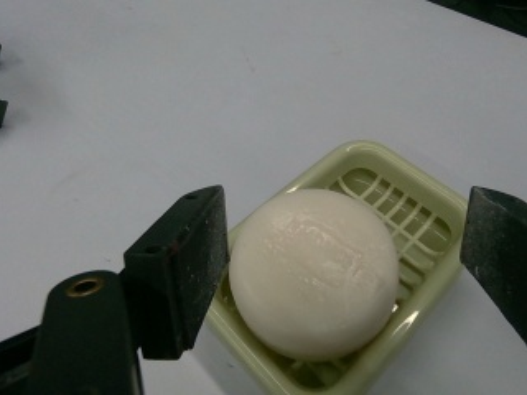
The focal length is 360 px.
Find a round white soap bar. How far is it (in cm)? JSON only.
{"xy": [315, 265], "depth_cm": 13.1}
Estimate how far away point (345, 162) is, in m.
0.191
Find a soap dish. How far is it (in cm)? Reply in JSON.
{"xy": [419, 208], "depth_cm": 18.3}
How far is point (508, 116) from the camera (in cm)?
25.0
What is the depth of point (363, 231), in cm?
13.9
